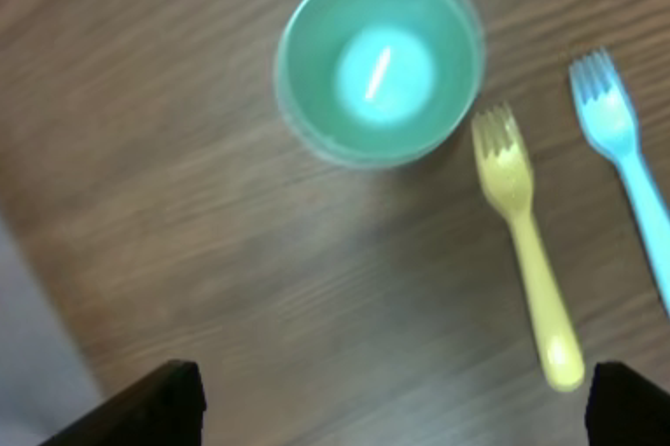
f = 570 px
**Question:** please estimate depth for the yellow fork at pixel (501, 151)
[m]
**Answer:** 0.298 metres

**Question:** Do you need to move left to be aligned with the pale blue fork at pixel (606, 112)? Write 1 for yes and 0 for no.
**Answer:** 0

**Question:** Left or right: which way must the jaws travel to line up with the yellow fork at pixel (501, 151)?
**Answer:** right

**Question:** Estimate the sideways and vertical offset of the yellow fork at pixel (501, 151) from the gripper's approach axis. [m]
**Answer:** right 0.059 metres, then down 0.036 metres

